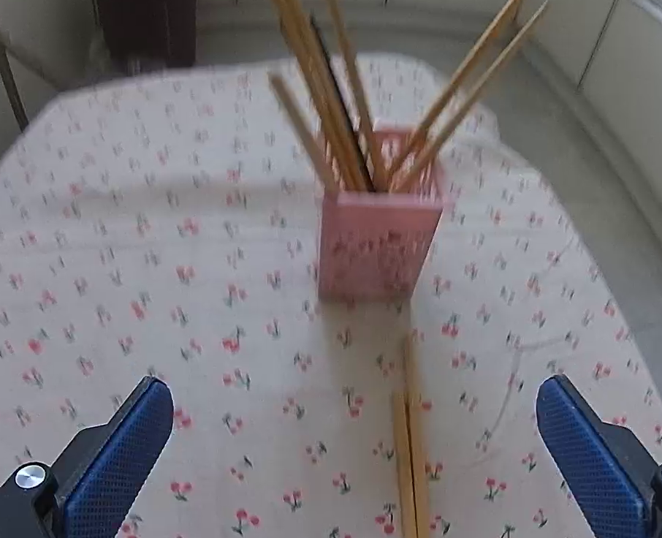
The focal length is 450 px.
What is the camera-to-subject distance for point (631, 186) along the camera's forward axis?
822mm

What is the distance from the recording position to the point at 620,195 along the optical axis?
0.838m

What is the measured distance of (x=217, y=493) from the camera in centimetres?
23.8

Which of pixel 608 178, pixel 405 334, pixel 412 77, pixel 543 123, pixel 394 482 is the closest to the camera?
pixel 394 482

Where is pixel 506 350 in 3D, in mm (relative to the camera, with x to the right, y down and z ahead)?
(127, 60, 308)

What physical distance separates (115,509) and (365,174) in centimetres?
24.4

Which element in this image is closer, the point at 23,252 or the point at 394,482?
the point at 394,482

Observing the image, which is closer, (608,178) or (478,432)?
(478,432)

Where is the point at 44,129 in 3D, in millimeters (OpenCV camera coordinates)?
(-333, -158, 427)

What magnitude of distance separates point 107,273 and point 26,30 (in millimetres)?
707

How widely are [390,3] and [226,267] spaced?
108.8 centimetres

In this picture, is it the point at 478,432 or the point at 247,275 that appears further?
the point at 247,275

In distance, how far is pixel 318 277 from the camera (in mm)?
304

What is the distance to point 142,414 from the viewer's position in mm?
94

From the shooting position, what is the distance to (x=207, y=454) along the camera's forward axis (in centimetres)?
25.2

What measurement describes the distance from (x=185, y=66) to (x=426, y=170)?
895mm

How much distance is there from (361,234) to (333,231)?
1.7 centimetres

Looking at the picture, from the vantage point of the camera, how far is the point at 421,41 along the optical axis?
1154 mm

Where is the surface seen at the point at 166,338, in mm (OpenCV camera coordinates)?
(-114, 48, 296)

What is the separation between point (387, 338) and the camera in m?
0.310

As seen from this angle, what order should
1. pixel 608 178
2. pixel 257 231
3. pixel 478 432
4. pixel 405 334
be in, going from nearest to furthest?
1. pixel 478 432
2. pixel 405 334
3. pixel 257 231
4. pixel 608 178

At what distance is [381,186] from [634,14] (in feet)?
2.818

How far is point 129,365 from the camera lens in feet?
0.922
